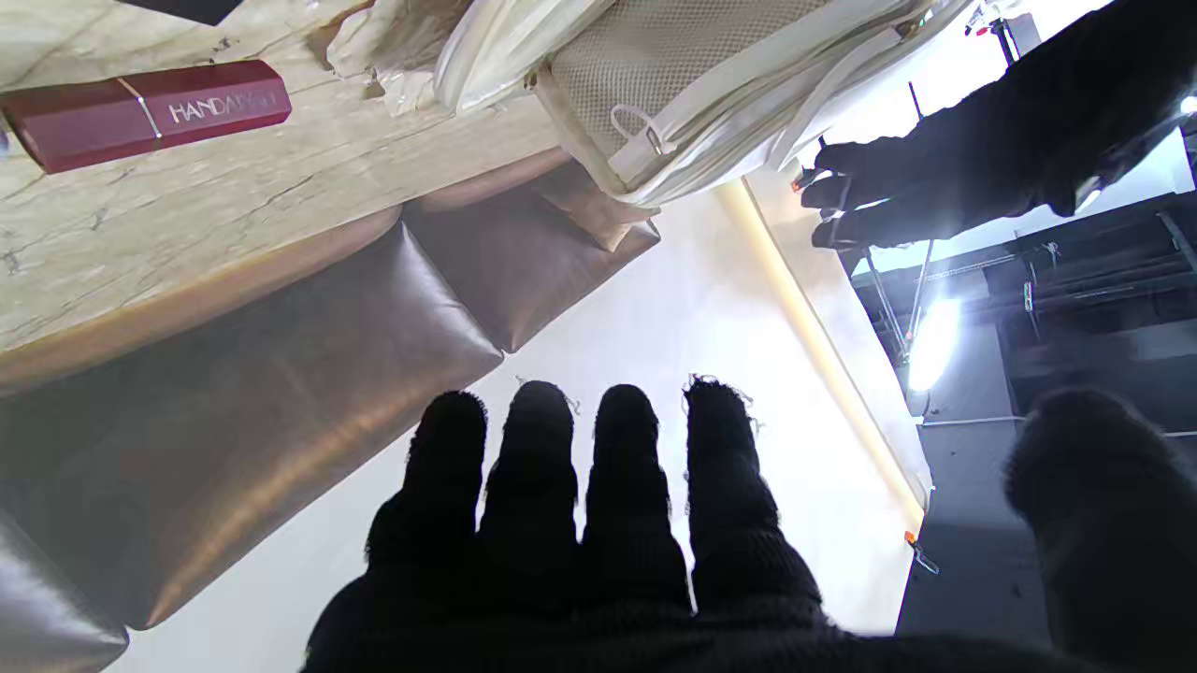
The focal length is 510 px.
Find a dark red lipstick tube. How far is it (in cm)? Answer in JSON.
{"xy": [141, 113], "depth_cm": 17.2}
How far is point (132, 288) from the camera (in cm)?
38.1
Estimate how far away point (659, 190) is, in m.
0.34
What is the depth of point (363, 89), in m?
0.28
